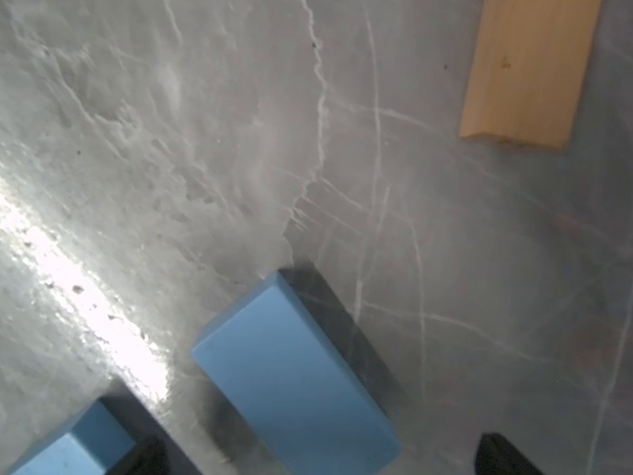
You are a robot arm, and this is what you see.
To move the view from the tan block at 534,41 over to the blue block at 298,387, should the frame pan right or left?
Left
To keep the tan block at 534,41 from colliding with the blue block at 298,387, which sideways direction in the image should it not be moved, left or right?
Left
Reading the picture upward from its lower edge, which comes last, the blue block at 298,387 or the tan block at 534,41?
The tan block
